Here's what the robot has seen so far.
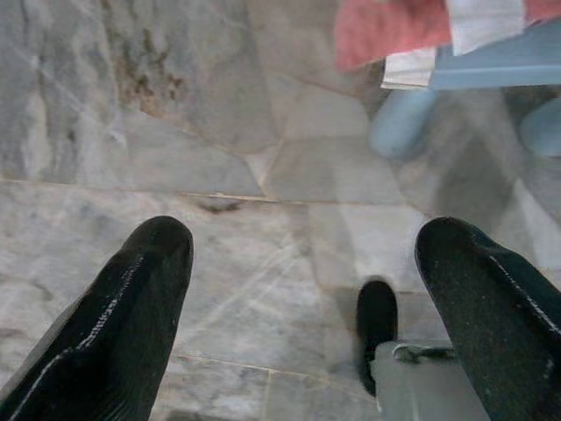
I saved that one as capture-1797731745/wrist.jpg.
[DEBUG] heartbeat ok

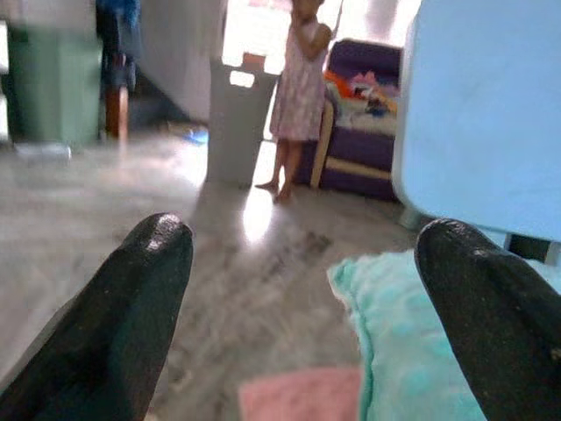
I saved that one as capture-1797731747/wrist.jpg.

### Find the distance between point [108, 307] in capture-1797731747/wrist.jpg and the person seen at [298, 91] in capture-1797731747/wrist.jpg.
approx. 66.4 inches

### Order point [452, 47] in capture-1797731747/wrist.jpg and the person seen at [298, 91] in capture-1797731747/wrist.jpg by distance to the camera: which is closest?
point [452, 47] in capture-1797731747/wrist.jpg

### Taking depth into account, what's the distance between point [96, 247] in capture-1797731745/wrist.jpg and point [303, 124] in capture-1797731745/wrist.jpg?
approx. 20.1 inches

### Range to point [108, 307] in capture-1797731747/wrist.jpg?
approx. 2.4 inches

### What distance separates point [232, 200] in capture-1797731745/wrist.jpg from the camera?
approx. 28.3 inches

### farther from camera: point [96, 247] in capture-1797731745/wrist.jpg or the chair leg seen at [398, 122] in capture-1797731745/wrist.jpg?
point [96, 247] in capture-1797731745/wrist.jpg

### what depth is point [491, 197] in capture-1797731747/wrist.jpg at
approx. 11.5 inches

